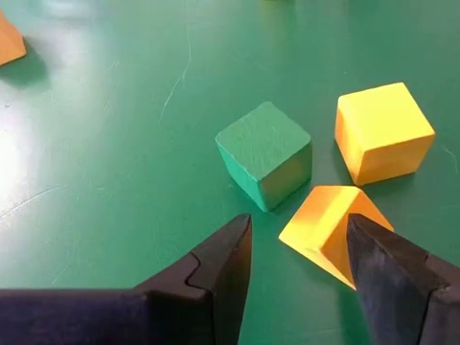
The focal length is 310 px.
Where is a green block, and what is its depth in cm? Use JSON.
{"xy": [264, 142], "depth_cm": 12.4}
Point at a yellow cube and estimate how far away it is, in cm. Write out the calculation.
Location: (383, 132)
Opposite edges: (337, 143), (428, 121)
Apparent size = √((428 − 337)² + (143 − 121)²) = 94 px
Actual size ≈ 4.0 cm
Depth = focal length × actual size / apparent size = 310 × 4.0 / 94 = 13.2 cm
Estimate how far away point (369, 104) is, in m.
0.128
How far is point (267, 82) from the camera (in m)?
0.186
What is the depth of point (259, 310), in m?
0.123
